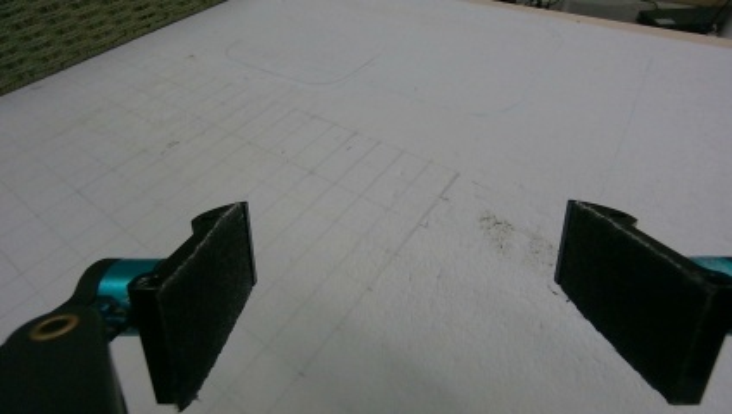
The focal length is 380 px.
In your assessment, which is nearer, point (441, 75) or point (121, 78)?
point (441, 75)

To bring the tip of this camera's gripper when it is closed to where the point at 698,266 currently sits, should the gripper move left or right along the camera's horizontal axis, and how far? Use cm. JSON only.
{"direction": "right", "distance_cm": 4.8}

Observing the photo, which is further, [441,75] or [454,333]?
[441,75]

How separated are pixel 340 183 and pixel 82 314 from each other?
0.173 metres

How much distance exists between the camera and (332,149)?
0.252 meters

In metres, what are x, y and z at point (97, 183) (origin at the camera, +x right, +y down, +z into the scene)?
(-0.175, -0.015, 0.243)

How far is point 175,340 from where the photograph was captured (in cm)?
6.5

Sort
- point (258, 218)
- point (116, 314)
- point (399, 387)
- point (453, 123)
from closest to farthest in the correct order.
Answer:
point (116, 314) < point (399, 387) < point (258, 218) < point (453, 123)

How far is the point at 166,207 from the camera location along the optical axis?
0.733ft

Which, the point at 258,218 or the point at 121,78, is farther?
the point at 121,78

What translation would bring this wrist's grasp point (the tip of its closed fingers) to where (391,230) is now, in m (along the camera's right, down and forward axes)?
(0.005, 0.006, 0.089)

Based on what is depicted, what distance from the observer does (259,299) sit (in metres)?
0.178

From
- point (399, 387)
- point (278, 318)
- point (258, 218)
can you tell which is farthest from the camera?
point (258, 218)

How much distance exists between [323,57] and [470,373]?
294 mm

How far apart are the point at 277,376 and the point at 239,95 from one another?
0.233m

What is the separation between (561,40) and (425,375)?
330 mm

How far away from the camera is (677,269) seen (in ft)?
0.209

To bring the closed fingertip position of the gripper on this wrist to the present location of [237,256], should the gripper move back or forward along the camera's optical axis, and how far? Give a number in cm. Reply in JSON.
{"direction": "back", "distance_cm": 1.9}

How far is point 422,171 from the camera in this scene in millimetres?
232

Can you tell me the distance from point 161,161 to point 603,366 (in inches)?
10.79

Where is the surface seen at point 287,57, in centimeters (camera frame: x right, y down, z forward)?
(-7.3, -13.9, 35.0)

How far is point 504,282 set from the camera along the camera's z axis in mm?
177

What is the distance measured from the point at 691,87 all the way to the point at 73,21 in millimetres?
531

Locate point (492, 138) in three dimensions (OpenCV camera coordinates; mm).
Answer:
(85, -45, 250)

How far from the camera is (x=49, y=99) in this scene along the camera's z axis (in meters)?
0.324

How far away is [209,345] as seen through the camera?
0.077m

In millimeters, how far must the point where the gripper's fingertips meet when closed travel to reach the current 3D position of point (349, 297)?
75
